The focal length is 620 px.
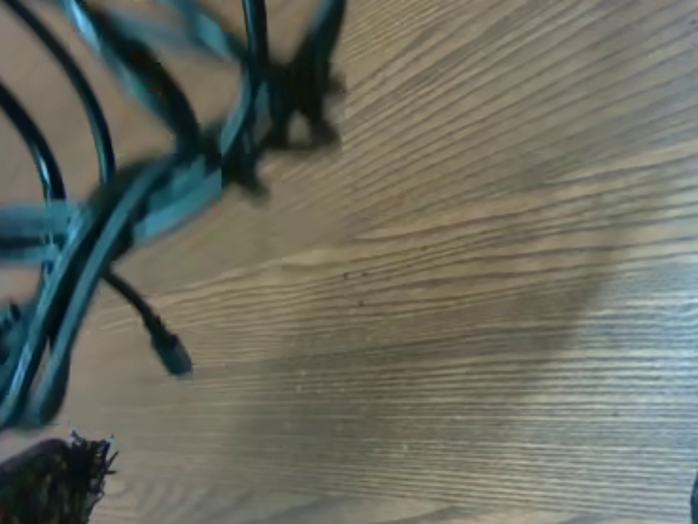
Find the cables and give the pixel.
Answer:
[82, 222]

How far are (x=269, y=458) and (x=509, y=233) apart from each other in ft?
0.788

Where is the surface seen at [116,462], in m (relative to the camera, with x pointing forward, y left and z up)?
(0.596, 0.216, -0.188)

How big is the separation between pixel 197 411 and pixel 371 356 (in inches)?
7.71

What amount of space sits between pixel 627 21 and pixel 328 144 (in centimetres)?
21.2

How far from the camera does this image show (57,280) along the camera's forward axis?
0.144 metres

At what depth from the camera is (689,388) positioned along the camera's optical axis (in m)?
0.253

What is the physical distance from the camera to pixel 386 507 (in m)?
0.364

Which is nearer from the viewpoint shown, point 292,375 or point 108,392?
point 292,375

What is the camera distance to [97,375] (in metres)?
0.641

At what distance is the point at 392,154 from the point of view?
15.34 inches

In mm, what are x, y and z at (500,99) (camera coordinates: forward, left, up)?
(336, -85, 91)

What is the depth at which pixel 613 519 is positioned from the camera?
27.1 cm

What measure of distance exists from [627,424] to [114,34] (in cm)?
25.6

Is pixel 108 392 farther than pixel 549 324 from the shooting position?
Yes

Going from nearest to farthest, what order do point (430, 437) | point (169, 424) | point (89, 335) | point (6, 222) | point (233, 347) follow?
point (6, 222), point (430, 437), point (233, 347), point (169, 424), point (89, 335)

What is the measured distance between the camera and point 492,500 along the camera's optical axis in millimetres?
315

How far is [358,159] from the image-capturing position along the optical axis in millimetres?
410
